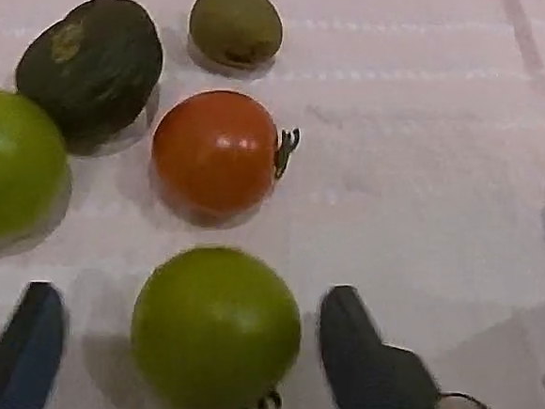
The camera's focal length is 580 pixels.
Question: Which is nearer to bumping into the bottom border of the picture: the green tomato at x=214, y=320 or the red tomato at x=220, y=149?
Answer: the green tomato

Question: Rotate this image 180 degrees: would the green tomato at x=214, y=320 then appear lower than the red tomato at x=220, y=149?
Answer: no

